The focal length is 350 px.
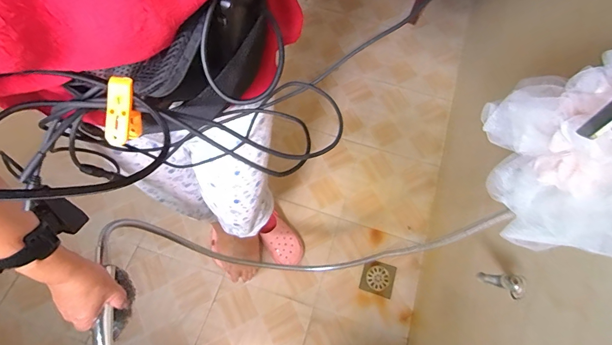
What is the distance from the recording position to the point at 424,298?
107.6 centimetres

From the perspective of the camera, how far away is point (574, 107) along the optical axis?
0.323m

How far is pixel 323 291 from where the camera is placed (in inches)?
43.18

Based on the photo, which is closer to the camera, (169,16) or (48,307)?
(169,16)

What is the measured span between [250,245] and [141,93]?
821 mm

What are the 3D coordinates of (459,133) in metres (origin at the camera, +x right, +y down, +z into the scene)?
(0.598, -0.153, 1.379)

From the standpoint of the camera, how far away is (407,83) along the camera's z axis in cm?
142.0

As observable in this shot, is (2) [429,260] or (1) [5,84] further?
(2) [429,260]

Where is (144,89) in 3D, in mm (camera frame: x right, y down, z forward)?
(-135, -70, 295)

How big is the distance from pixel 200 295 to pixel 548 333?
0.881 metres

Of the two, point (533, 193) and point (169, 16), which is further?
point (533, 193)

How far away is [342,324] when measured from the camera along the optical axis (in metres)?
1.054

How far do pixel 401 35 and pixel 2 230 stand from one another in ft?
4.708

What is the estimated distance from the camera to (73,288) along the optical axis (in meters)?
0.444

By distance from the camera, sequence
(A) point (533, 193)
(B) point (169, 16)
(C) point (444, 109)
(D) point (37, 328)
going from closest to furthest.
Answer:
(B) point (169, 16), (A) point (533, 193), (D) point (37, 328), (C) point (444, 109)

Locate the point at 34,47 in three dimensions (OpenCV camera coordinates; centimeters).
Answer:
(-17.3, -7.9, 22.5)

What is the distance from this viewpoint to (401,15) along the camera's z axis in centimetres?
148.7

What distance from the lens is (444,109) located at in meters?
1.355

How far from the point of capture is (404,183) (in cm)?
124.6

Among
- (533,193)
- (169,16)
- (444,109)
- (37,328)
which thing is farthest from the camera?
(444,109)

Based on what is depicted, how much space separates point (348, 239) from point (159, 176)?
71.9 centimetres

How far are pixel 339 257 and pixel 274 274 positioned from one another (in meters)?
0.212

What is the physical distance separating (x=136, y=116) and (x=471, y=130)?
1.332 m
